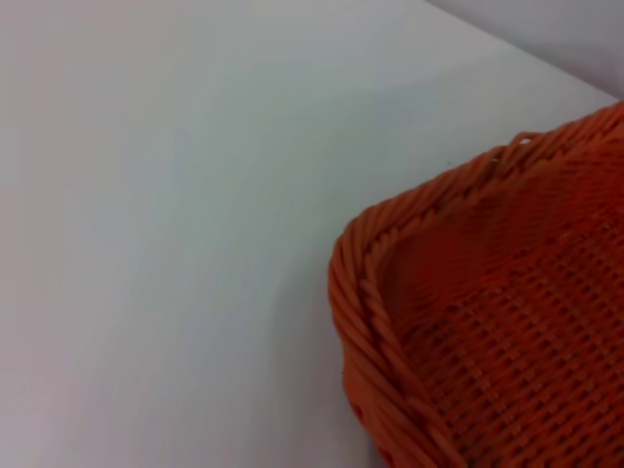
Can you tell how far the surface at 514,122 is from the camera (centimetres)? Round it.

37 centimetres from the camera.

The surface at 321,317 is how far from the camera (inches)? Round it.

Close to 11 inches.

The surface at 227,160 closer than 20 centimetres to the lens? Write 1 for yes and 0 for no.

0

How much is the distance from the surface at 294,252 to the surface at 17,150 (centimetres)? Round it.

Around 13 centimetres, point to point.

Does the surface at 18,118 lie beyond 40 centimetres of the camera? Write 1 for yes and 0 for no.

0

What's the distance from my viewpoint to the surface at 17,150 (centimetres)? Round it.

It's about 25 centimetres away.

